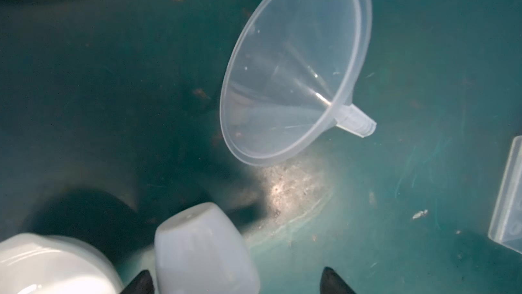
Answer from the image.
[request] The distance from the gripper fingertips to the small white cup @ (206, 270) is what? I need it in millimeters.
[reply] 15 mm
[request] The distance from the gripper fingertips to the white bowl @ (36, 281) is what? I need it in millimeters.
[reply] 78 mm
